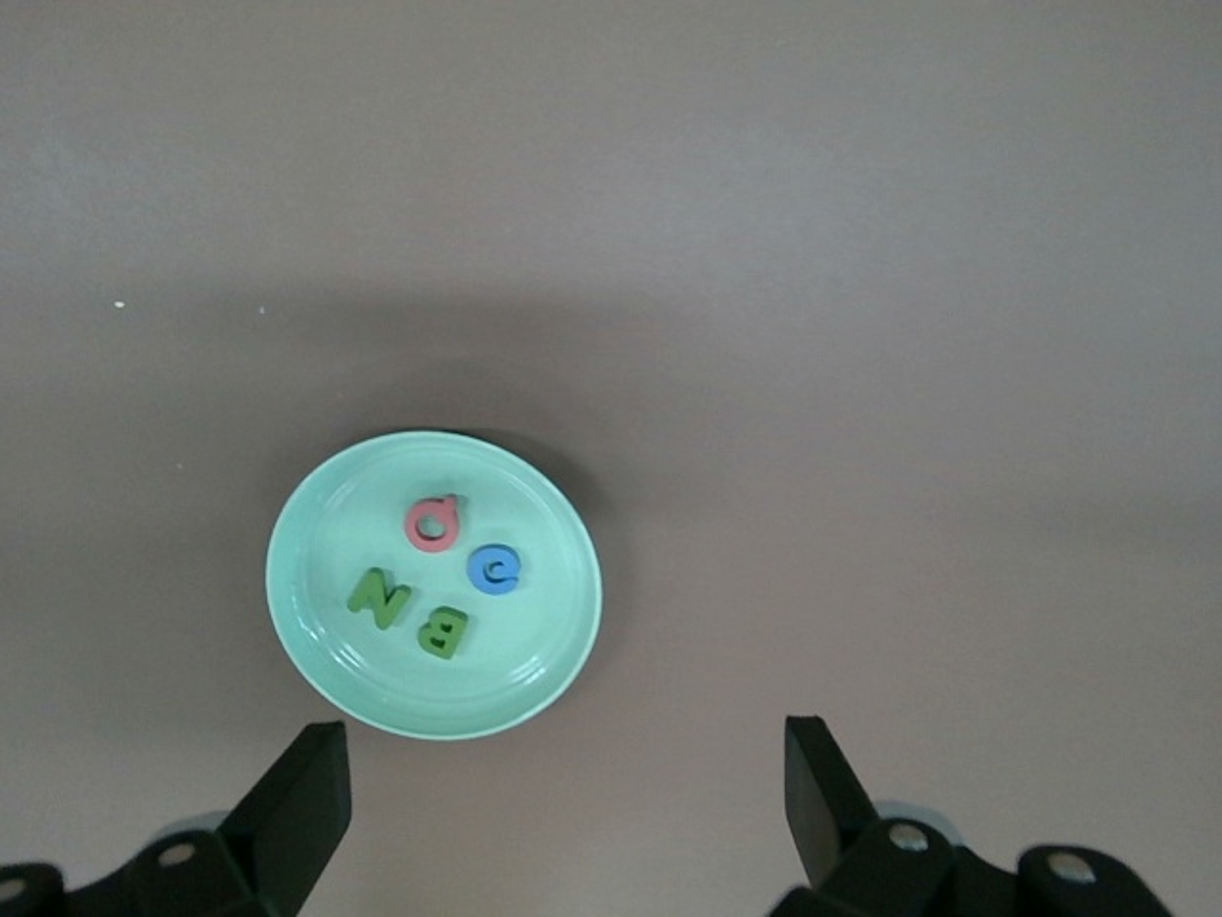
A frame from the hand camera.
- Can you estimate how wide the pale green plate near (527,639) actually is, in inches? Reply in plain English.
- The pale green plate near (527,639) is roughly 7.8 in across.
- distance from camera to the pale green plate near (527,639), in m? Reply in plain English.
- From the viewpoint of this photo, the pale green plate near (527,639) is 0.465 m away.
